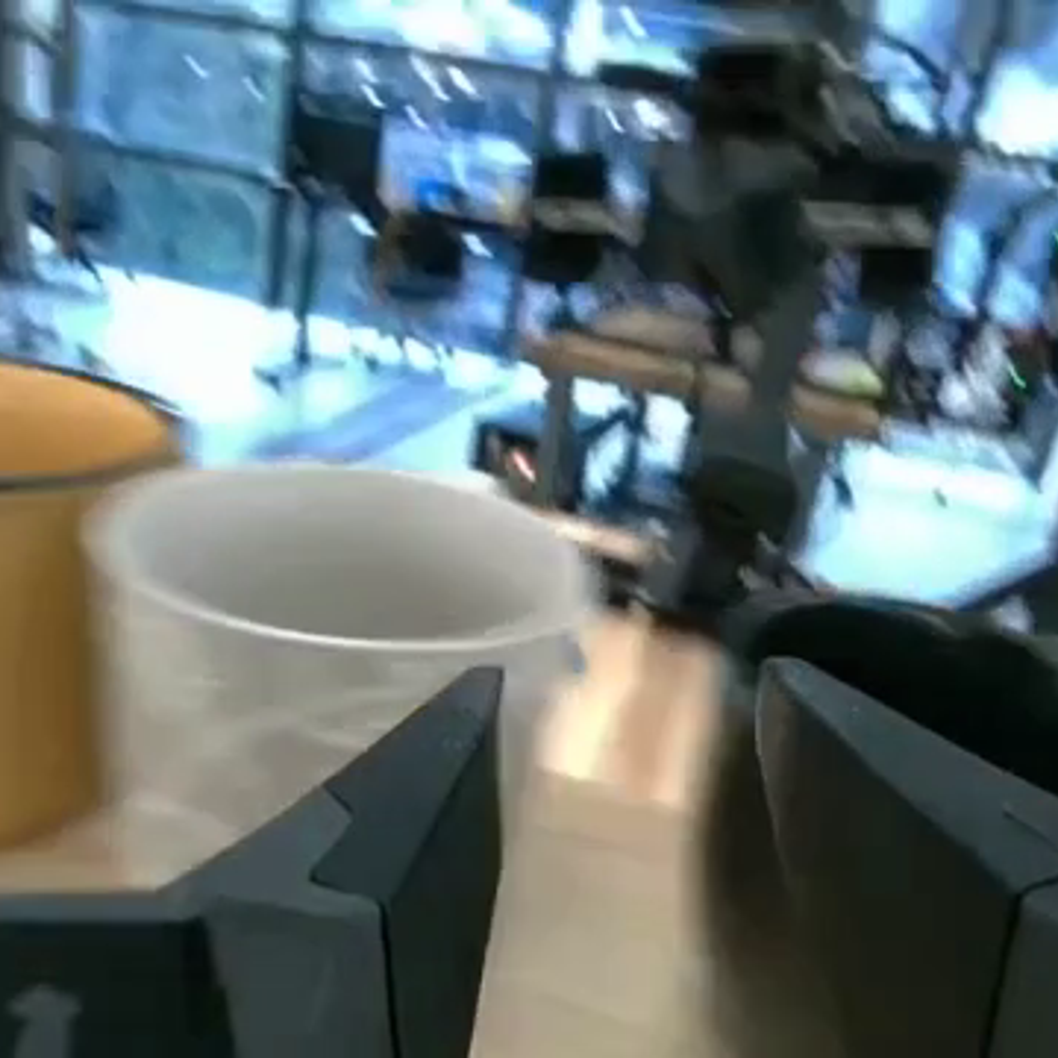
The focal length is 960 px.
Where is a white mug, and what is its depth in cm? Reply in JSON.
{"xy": [312, 586], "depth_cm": 24.6}
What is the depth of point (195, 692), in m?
0.171
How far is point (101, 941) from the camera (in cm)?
3.5
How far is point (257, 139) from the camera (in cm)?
463.4
